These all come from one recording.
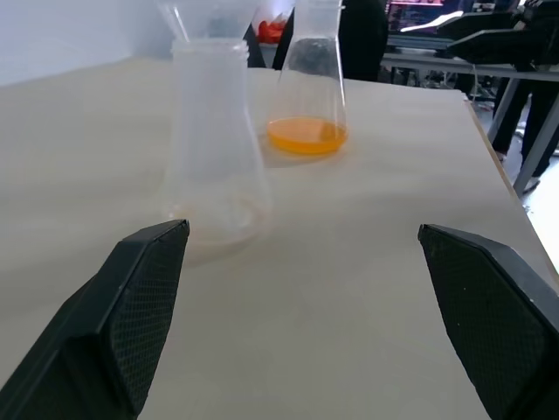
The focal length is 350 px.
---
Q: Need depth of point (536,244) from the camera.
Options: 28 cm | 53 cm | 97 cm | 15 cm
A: 28 cm
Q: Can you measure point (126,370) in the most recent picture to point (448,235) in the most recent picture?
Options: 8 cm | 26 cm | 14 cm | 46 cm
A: 8 cm
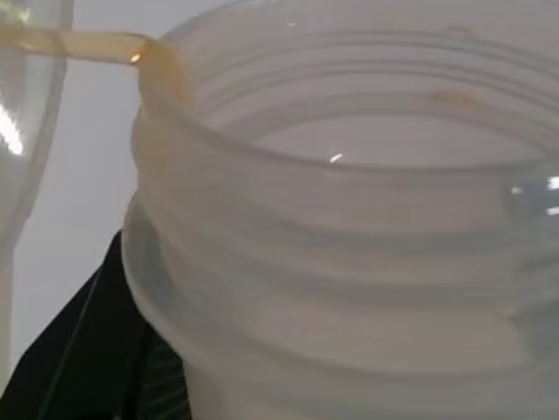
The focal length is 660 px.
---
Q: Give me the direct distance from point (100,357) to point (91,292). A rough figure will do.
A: 1 cm.
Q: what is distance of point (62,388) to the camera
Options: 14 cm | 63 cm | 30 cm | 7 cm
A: 7 cm
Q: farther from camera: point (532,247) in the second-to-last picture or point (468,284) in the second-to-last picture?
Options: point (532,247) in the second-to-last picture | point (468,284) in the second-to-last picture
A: point (532,247) in the second-to-last picture
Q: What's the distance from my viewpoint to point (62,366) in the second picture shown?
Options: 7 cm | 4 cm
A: 7 cm
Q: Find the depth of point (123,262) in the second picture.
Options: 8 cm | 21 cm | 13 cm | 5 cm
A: 8 cm
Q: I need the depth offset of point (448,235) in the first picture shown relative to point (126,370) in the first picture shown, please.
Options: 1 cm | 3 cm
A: 3 cm
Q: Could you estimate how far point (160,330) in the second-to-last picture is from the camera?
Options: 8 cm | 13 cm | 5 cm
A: 8 cm
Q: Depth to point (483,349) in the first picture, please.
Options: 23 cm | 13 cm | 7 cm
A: 7 cm
